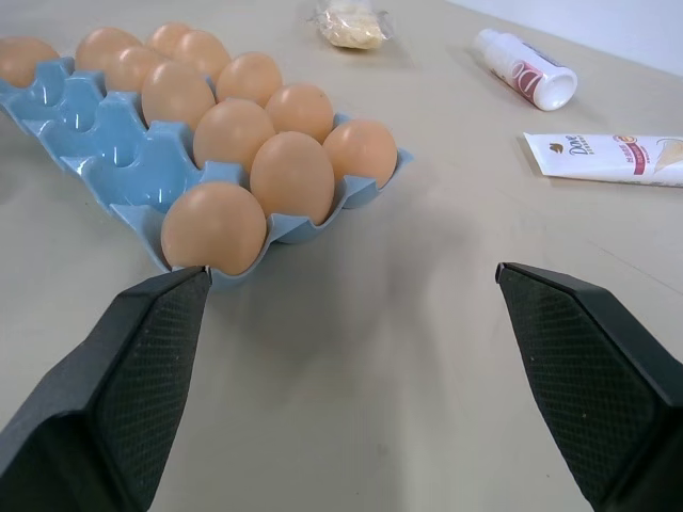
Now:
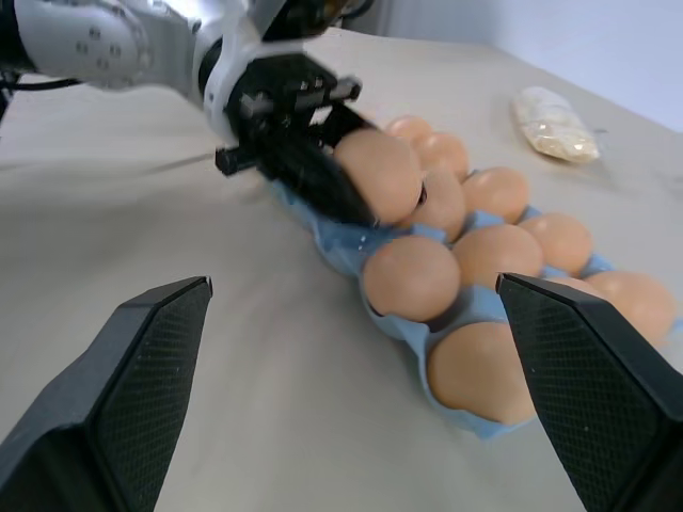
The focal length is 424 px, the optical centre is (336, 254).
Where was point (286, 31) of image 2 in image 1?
out of view
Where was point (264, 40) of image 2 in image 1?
out of view
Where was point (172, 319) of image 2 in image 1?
on the gripper
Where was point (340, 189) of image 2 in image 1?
moved
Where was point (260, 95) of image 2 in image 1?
out of view
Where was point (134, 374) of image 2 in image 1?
on the gripper
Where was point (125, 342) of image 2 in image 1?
on the gripper
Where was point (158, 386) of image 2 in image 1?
on the gripper
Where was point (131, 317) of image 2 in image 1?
on the gripper
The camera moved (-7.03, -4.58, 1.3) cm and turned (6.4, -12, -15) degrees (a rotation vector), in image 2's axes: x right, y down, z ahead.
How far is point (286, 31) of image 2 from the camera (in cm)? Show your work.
Match in image 1: out of view, so can't triangulate
Depth by eye: about 21.7 cm
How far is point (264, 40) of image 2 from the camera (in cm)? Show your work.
Match in image 1: out of view, so can't triangulate
Depth by eye: about 21.8 cm
